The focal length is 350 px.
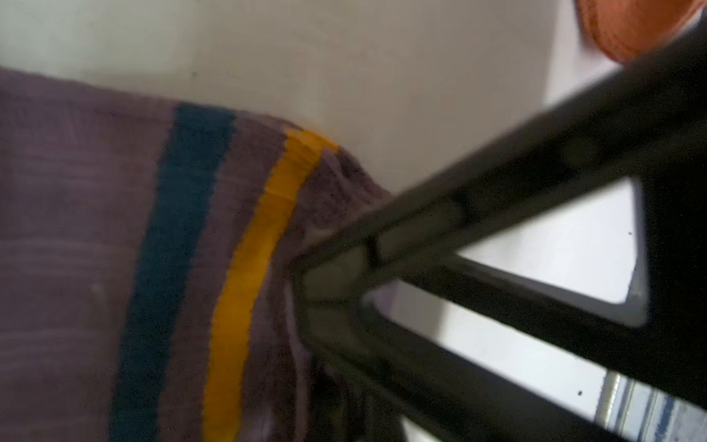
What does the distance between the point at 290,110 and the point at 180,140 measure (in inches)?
0.97

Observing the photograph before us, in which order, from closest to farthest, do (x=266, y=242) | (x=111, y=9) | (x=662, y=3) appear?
(x=111, y=9)
(x=266, y=242)
(x=662, y=3)

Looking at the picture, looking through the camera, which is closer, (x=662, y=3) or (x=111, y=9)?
(x=111, y=9)

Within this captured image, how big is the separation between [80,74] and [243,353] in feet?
0.210

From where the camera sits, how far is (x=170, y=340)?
0.257 feet

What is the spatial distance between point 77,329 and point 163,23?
0.191ft

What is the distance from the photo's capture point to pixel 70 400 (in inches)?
2.84

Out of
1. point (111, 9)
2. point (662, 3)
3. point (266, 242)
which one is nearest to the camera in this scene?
point (111, 9)

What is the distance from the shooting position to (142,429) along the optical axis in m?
0.079

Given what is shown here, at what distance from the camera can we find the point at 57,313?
0.068 metres

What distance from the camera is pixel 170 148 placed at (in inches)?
2.73

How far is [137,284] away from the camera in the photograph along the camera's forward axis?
0.239ft

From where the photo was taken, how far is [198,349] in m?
0.081

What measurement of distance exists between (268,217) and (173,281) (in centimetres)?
2.3

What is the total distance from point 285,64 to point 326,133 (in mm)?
18

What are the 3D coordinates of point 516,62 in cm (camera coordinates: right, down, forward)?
(5.1, -4.7, 10.5)

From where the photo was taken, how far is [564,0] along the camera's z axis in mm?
107

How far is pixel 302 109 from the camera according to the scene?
0.081 metres

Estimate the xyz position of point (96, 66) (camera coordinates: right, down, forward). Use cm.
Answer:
(-4.8, -2.7, 6.3)

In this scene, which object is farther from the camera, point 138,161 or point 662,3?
point 662,3

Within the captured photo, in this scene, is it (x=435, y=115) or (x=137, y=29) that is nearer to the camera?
(x=137, y=29)

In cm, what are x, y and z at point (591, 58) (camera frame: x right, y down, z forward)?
(8.5, -5.5, 11.9)
